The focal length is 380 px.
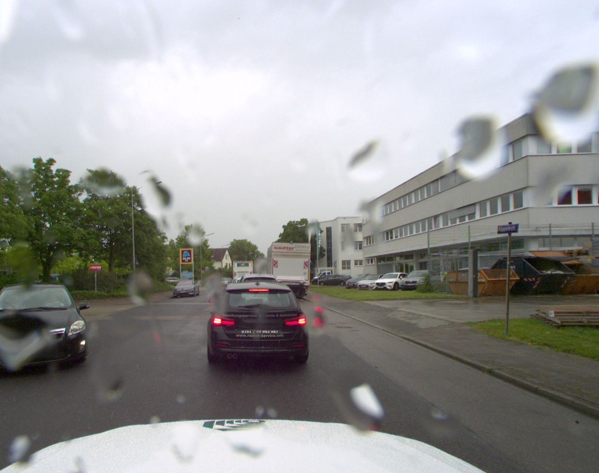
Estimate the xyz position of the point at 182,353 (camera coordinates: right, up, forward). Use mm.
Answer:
(-2348, -2302, 7150)

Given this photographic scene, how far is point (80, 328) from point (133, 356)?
3.66 feet

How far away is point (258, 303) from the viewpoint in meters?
6.72

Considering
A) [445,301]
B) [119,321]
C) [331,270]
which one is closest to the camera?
[119,321]

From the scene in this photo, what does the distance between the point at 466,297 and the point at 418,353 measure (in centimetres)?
1397

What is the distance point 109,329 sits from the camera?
10276 mm

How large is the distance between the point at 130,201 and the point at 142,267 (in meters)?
6.43

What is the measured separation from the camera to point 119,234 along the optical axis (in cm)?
2822

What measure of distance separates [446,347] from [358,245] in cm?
7196

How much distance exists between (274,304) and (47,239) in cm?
2253

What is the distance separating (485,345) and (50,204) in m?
27.2

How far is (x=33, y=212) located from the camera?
24.7 metres

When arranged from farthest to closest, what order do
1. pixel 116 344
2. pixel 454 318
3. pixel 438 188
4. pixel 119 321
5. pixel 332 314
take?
pixel 438 188 > pixel 332 314 > pixel 454 318 > pixel 119 321 > pixel 116 344

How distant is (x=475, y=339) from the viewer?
386 inches

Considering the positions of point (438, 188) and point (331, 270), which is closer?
point (438, 188)

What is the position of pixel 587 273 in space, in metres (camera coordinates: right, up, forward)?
(15.46, -2.21, 24.29)

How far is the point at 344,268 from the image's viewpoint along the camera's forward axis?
79337 mm

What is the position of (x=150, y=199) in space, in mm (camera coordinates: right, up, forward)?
(-13049, 3211, 31729)

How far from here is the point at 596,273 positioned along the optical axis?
77.7ft

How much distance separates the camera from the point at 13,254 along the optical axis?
37.9 metres

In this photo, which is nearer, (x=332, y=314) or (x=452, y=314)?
(x=452, y=314)

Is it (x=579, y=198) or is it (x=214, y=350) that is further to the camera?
(x=579, y=198)

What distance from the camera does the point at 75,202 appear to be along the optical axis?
24.3 metres
